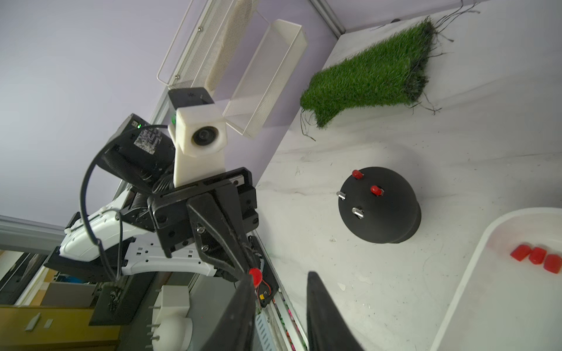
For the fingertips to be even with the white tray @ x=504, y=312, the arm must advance 8.0 centimeters.
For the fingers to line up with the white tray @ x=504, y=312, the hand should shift 26.9 centimeters right.
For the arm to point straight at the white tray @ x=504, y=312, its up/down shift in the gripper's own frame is 15.8 centimeters down.
